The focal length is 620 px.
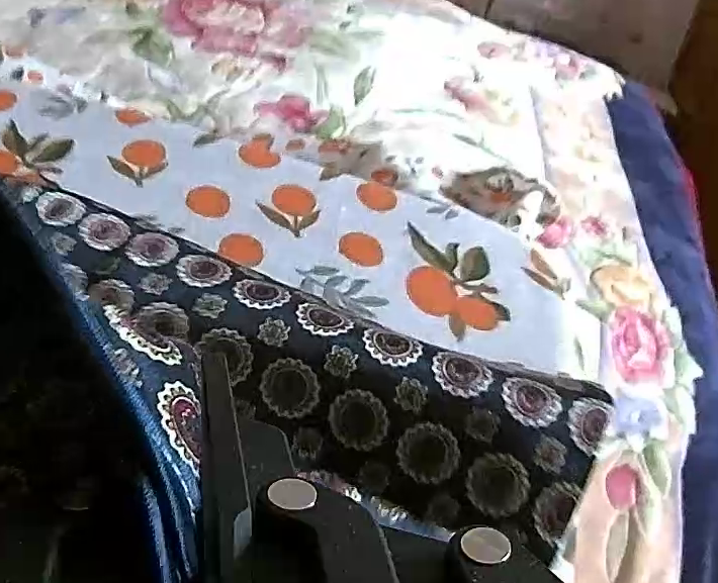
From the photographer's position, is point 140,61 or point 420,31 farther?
point 420,31

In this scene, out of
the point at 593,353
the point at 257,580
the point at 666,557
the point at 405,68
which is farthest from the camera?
the point at 405,68

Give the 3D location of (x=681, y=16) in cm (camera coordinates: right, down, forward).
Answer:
(115.2, -84.8, 182.1)

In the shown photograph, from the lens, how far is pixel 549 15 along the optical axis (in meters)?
1.900

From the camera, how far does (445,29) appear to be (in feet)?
4.043

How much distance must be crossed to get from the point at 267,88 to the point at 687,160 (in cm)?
144.6

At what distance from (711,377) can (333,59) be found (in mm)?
784

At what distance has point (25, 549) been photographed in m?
0.066

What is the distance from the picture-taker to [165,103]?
0.835 m

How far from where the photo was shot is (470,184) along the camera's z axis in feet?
2.835

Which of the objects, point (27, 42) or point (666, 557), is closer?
point (666, 557)

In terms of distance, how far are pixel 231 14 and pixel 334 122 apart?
359 millimetres

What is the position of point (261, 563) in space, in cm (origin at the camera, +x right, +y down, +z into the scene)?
(-1.1, 3.5, 7.7)

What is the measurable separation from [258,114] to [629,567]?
2.439 feet

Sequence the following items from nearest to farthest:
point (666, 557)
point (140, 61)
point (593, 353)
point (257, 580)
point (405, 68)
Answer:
1. point (257, 580)
2. point (666, 557)
3. point (593, 353)
4. point (140, 61)
5. point (405, 68)

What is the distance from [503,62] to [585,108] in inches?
7.37

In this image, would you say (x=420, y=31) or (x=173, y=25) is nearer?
(x=173, y=25)

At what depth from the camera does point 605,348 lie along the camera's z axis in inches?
29.59

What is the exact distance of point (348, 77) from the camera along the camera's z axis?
1012 millimetres

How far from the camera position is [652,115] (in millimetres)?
1246

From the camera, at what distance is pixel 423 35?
1.184m

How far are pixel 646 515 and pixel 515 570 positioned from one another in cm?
63.1

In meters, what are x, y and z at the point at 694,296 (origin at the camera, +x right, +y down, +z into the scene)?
(0.524, 0.021, 0.889)
